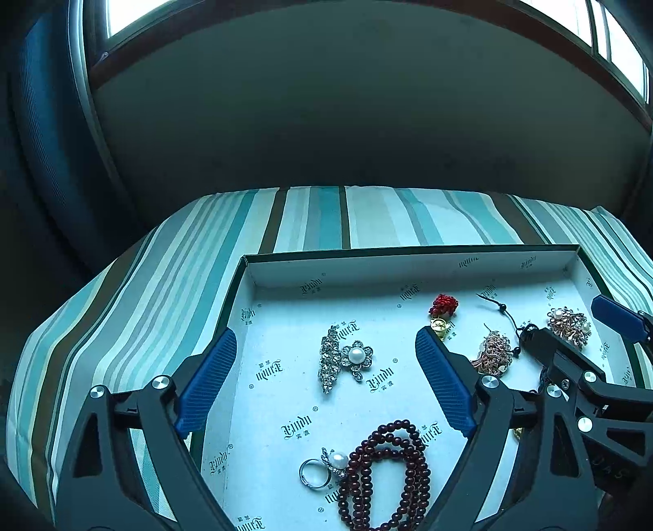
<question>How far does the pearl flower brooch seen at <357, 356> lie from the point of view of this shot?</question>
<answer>The range from the camera to the pearl flower brooch seen at <357, 356> is 15.0 cm.</answer>
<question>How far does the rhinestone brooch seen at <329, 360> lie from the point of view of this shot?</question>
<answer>The range from the camera to the rhinestone brooch seen at <329, 360> is 14.9 cm.</answer>
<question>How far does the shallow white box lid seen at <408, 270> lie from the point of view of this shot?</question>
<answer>The range from the camera to the shallow white box lid seen at <408, 270> is 18.3 cm.</answer>
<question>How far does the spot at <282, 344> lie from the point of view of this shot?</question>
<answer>The range from the camera to the spot at <282, 344> is 16.7 cm.</answer>
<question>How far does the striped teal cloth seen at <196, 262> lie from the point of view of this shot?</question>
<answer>The range from the camera to the striped teal cloth seen at <196, 262> is 26.0 cm.</answer>
